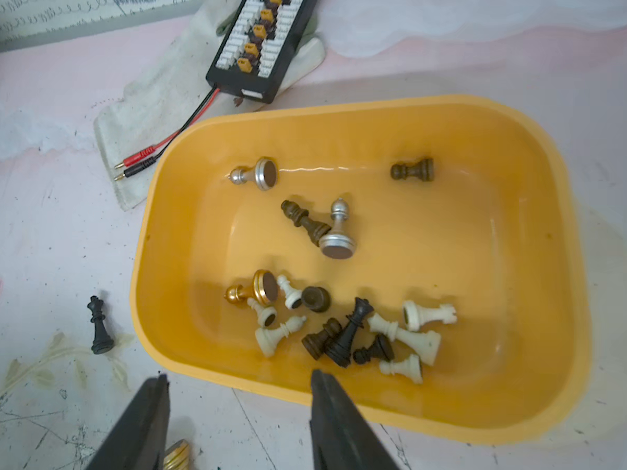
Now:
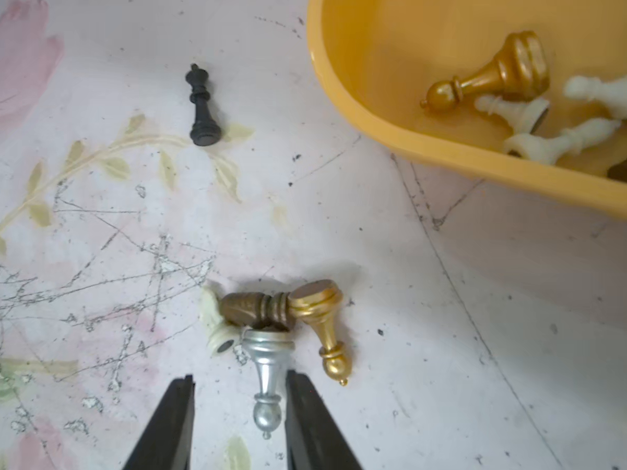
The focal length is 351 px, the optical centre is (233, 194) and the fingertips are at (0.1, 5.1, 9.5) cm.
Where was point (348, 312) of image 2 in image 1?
[199, 459]
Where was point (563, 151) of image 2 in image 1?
[279, 337]
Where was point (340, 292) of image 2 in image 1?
[187, 447]
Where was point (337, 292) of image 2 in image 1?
[184, 449]
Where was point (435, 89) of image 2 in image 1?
[228, 290]
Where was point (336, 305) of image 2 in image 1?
[189, 456]
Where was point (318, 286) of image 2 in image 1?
[175, 446]
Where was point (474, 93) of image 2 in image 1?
[245, 297]
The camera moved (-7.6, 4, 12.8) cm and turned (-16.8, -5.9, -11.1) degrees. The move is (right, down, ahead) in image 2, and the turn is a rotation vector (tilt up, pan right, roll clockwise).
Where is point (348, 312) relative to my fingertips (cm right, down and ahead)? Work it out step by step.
Match in image 1: (199, 459)
Lens distortion: small
With the camera's turn undone = (199, 459) rotated by (16.8, 5.9, 11.1) degrees = (204, 316)
Shift in x = 204 - 348 = -144 px
Pixels from centre = 204 - 233 = -29 px
Depth = (focal length * move right - pixels from centre * move ahead) / shift = (351 * (-7.6) - (-29) * 12.8) / (-144) = (-2667.6 - (-371.2)) / (-144) = -2296.4 / (-144) = 15.9 cm
Right of the camera ≈ 5.3 cm
Down from the camera ≈ 5.0 cm
Offset = (right, down, depth) - fingertips = (5.3, 5.0, 15.9) - (0.1, 5.1, 9.5) = (5.2, -0.1, 6.4) cm
Would the fingertips close on that exact spot? no
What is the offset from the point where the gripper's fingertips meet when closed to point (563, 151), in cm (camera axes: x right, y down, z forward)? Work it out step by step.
Match in image 1: (279, 337)
Lens distortion: small
With the camera's turn undone = (279, 337) rotated by (16.8, 5.9, 11.1) degrees = (294, 238)
Shift in x = 294 - 563 = -269 px
Pixels from centre = 294 - 233 = 61 px
Depth = (focal length * move right - pixels from centre * move ahead) / shift = (351 * (-7.6) - 61 * 12.8) / (-269) = (-2667.6 - 780.8) / (-269) = -3448.4 / (-269) = 12.8 cm
Right of the camera = (x - centre x) * depth / focal length = (563 - 233) * 12.8 / 351 = 12.0 cm
Down from the camera = (y - centre y) * depth / focal length = (151 - 194) * 12.8 / 351 = -1.6 cm
Offset = (right, down, depth) - fingertips = (12.0, -1.6, 12.8) - (0.1, 5.1, 9.5) = (11.9, -6.7, 3.3) cm
Would the fingertips close on that exact spot? no
